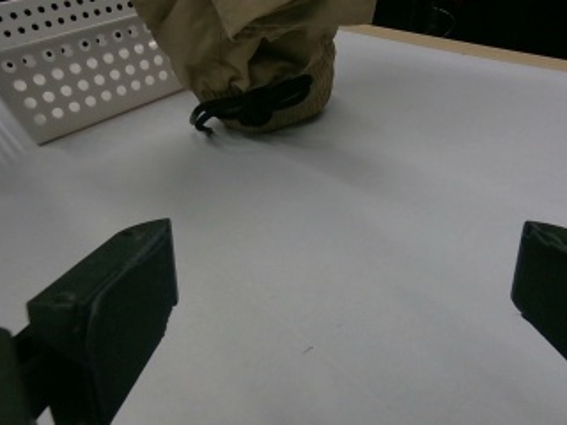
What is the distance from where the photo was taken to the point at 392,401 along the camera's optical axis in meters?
0.156

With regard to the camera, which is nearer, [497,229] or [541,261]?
[541,261]

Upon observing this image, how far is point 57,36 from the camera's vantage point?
339 mm

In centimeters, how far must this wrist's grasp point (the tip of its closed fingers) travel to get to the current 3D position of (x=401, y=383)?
8.9

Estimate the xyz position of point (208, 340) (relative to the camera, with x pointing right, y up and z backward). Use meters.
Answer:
(-0.036, -0.062, -0.190)

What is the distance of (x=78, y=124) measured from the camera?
0.384m

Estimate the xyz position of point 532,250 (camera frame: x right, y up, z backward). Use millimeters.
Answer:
(53, -8, -79)

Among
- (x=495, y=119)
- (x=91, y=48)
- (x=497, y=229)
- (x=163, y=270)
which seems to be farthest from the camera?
(x=91, y=48)

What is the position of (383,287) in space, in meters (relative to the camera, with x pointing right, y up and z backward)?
(0.053, -0.040, -0.199)

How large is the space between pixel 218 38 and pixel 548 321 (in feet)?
0.870

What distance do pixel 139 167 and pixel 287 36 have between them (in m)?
0.157

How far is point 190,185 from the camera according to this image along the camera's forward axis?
29.4cm

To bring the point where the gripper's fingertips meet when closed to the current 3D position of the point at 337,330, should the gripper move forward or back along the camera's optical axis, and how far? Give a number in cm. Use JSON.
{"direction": "forward", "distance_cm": 7.3}

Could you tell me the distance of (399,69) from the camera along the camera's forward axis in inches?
16.39

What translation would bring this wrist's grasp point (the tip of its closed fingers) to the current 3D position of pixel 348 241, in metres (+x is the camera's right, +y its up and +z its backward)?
(0.022, -0.011, -0.117)

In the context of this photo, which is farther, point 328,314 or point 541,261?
point 328,314

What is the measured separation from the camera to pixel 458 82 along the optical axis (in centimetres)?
37.7

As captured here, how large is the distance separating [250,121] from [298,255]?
0.144 m

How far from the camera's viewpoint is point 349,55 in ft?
1.534

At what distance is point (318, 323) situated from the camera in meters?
0.188

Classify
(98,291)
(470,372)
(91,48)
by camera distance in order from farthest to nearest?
(91,48) → (470,372) → (98,291)

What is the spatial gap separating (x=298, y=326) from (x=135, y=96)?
320mm

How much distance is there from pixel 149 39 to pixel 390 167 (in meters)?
0.271

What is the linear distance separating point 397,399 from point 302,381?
41 mm

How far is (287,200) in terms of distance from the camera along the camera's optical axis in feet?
0.869

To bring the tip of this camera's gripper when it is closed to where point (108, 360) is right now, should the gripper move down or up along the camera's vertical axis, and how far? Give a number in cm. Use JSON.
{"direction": "down", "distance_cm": 1.8}

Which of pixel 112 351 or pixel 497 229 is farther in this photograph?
pixel 497 229
